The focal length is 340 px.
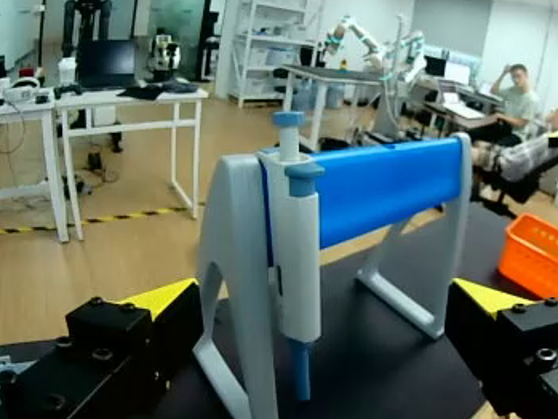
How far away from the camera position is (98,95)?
1.43 meters

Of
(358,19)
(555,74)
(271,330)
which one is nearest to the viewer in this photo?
(271,330)

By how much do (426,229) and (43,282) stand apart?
161.2 cm

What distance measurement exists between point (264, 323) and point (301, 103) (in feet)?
14.73

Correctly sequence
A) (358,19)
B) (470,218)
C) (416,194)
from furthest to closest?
(358,19), (470,218), (416,194)

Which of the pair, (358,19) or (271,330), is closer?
(271,330)

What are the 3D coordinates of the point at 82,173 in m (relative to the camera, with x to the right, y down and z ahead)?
(-1.503, -0.216, 2.266)

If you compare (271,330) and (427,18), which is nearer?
(271,330)

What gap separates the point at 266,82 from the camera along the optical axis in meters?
4.49

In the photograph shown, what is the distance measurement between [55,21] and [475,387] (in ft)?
19.28

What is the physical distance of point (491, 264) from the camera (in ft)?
1.90

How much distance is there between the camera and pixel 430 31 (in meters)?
5.19

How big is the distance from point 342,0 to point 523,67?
330.1cm

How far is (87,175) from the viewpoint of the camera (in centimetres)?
224.7

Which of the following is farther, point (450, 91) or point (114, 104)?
point (450, 91)

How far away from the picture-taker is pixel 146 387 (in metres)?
0.08

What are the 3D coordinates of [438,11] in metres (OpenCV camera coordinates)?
(2.855, -3.544, 4.897)

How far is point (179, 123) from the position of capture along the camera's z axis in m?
1.67

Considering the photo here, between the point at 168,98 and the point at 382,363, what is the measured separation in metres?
1.48

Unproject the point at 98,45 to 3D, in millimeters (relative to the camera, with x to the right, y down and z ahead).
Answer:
(-1052, -862, 1553)

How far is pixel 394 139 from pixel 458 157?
2.64m

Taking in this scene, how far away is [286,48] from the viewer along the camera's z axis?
4.55 m

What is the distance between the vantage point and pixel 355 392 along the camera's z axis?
0.35 metres
